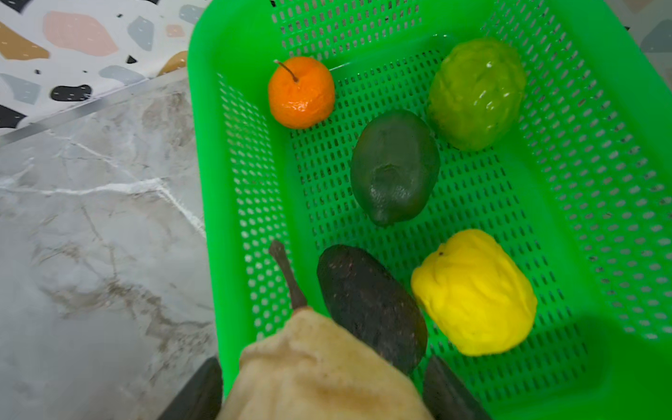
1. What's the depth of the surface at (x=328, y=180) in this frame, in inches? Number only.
11.3
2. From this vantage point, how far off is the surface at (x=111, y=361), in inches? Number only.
11.0
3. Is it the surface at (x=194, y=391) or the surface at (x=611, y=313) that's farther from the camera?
surface at (x=611, y=313)
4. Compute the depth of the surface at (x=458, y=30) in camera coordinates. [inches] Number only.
11.5
